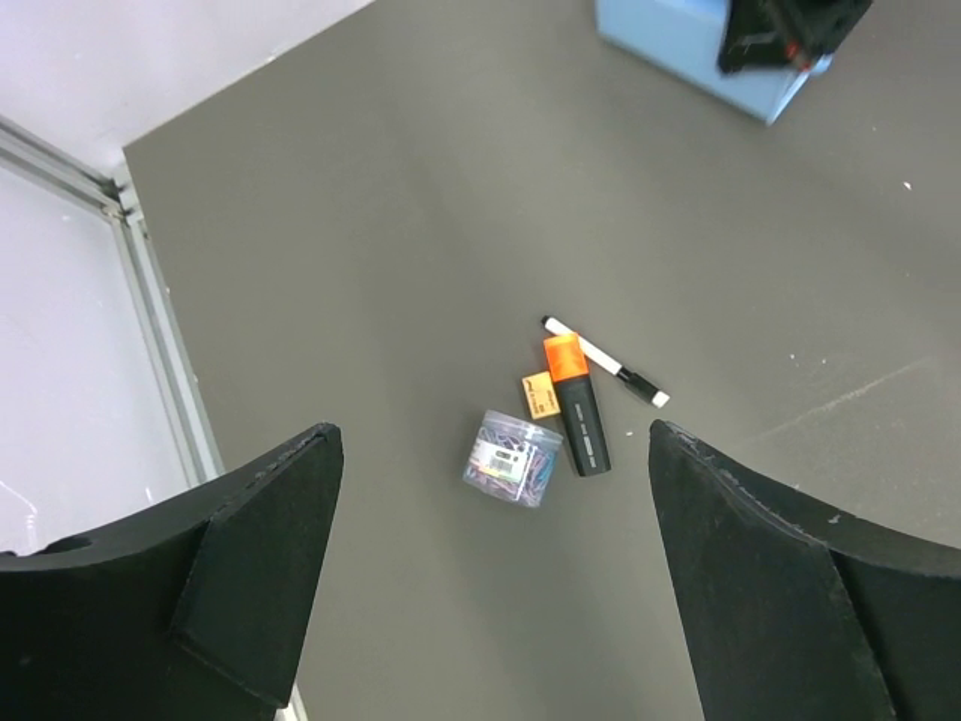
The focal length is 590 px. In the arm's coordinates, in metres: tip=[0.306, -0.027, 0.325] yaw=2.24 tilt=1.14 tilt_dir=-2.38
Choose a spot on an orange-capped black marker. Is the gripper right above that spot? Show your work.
Orange-capped black marker: pixel (565, 356)
Going straight down, the gripper lands at: (584, 488)
Error right in the image ≈ -0.008 m
Error up in the image ≈ 0.095 m
Image right, in the arm's axes = (cos(yaw), sin(yaw)) = (cos(2.24), sin(2.24)) = (-0.620, 0.784)
Image up, in the arm's axes = (-sin(yaw), cos(yaw)) = (-0.784, -0.620)
Move = error right · image right + error up · image up = -0.008 · (-0.620, 0.784) + 0.095 · (-0.784, -0.620) = (-0.070, -0.065) m
New position = tip + move = (0.306, -0.027) + (-0.070, -0.065) = (0.236, -0.092) m
Distance to move = √((-0.070)² + (-0.065)²) = 0.096 m
Lined up (within 0.02 m)? 0.096 ≥ 0.02, so no
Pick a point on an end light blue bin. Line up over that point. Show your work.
End light blue bin: pixel (679, 33)
Going straight down, the gripper lands at: (584, 488)
Error right in the image ≈ 0.092 m
Error up in the image ≈ 0.333 m
Image right, in the arm's axes = (cos(yaw), sin(yaw)) = (cos(2.24), sin(2.24)) = (-0.620, 0.784)
Image up, in the arm's axes = (-sin(yaw), cos(yaw)) = (-0.784, -0.620)
Move = error right · image right + error up · image up = 0.092 · (-0.620, 0.784) + 0.333 · (-0.784, -0.620) = (-0.318, -0.134) m
New position = tip + move = (0.306, -0.027) + (-0.318, -0.134) = (-0.012, -0.161) m
Distance to move = √((-0.318)² + (-0.134)²) = 0.345 m
Lined up to begin with (within 0.02 m)? 0.345 ≥ 0.02, so no
